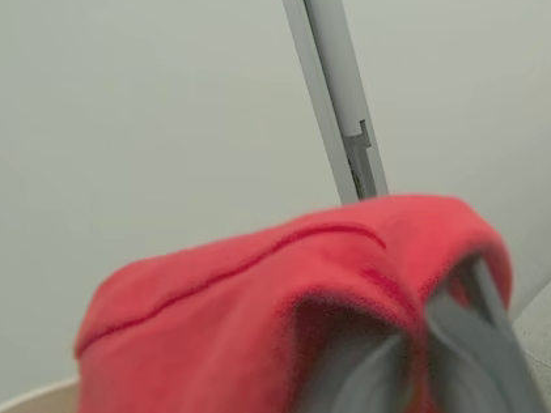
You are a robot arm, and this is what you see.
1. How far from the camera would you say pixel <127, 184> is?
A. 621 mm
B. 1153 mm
A
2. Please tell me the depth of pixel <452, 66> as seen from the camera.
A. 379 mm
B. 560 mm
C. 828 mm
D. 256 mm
C
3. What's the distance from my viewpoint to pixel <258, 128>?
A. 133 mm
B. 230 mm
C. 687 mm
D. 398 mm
C
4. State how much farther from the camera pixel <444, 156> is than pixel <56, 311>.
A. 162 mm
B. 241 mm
B
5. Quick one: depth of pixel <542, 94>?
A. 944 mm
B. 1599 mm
A
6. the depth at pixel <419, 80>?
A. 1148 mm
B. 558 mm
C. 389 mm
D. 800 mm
D
